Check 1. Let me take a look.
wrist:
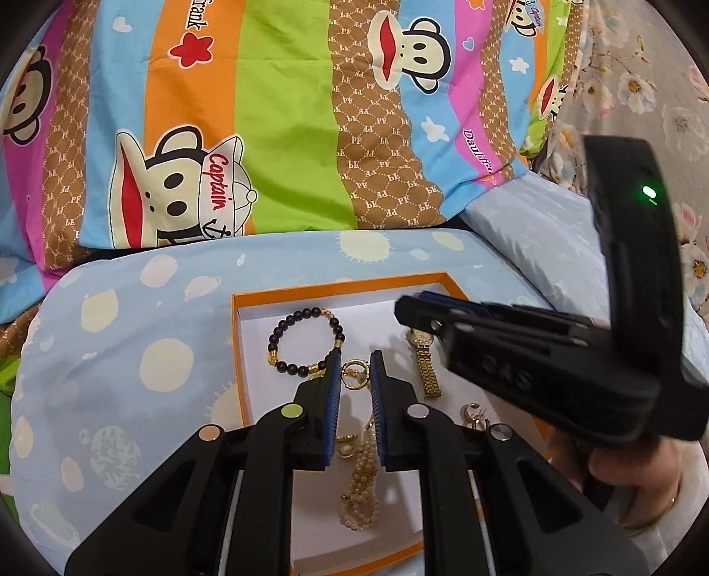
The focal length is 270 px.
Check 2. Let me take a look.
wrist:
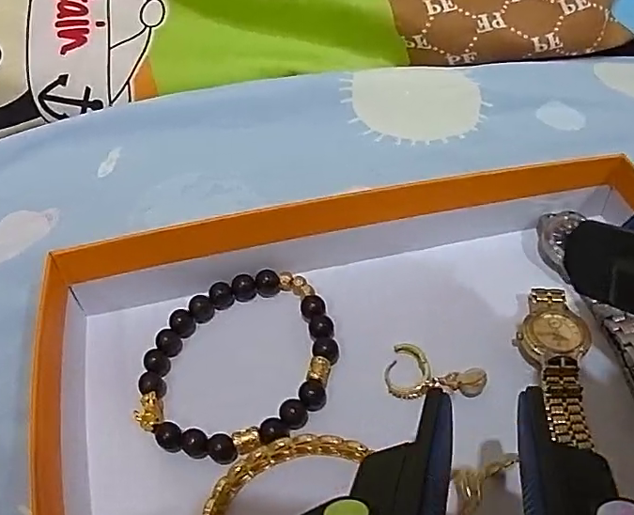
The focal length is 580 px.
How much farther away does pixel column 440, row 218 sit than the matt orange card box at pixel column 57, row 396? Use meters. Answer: 0.043 metres
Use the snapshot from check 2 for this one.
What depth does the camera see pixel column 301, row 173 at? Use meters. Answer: 0.233 metres
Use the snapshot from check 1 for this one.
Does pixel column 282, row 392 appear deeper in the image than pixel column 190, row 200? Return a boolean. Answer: False
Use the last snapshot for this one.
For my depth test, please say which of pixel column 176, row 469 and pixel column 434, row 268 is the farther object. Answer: Pixel column 434, row 268
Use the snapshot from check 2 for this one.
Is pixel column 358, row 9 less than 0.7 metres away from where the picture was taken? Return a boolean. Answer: True
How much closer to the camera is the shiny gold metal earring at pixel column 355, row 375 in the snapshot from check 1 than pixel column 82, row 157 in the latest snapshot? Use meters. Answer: 0.045 metres
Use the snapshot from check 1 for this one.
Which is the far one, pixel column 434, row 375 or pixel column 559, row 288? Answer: Pixel column 559, row 288
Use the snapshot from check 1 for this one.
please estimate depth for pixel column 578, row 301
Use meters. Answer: 0.280 metres
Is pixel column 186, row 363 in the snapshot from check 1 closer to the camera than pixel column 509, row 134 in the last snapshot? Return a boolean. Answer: True
